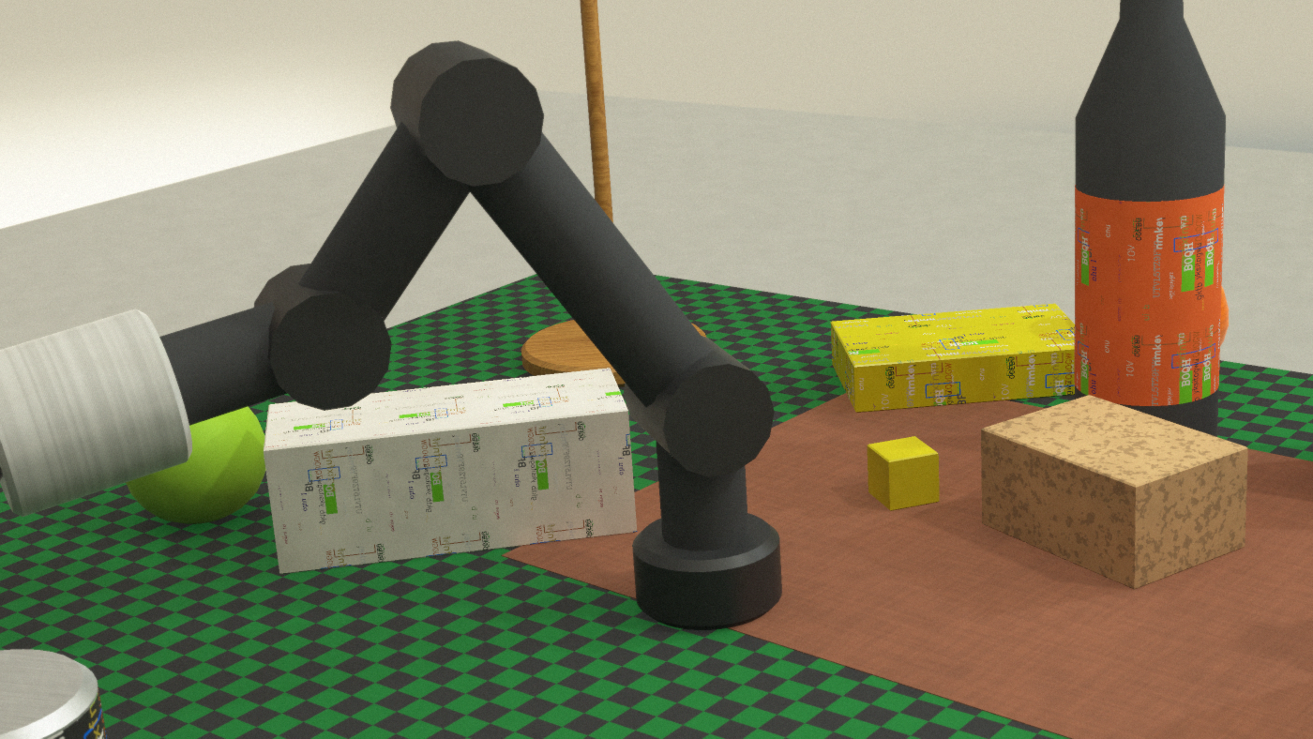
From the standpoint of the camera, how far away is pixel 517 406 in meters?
1.010

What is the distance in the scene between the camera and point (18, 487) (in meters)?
0.797

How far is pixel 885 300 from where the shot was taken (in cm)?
432.5

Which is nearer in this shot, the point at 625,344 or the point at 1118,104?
the point at 625,344

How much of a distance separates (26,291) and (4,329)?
1.121 ft

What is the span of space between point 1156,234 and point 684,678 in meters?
0.348

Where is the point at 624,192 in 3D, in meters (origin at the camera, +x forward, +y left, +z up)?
(5.493, 0.090, 0.494)

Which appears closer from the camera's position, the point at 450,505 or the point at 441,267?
the point at 450,505

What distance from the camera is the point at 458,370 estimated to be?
129.7 cm

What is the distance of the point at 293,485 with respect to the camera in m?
0.980

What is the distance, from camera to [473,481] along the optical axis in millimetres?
994

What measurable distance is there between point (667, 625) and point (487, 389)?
7.63 inches

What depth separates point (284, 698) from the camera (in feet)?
2.838

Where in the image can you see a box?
(1114, 490)

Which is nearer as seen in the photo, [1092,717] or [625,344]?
[1092,717]

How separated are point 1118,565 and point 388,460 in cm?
35.9

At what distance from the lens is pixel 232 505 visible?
1052mm

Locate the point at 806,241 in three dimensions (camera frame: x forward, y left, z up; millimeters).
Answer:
(4855, -370, 316)
